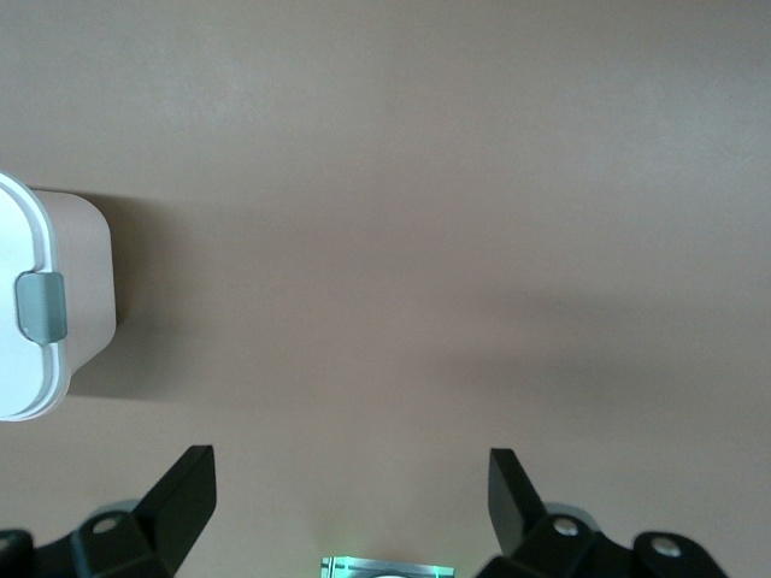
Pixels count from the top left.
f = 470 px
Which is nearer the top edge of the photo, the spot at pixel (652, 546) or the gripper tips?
the gripper tips
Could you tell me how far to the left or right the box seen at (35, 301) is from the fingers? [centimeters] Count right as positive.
-30
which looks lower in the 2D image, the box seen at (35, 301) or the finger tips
the finger tips
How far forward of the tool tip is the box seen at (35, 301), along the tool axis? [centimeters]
25
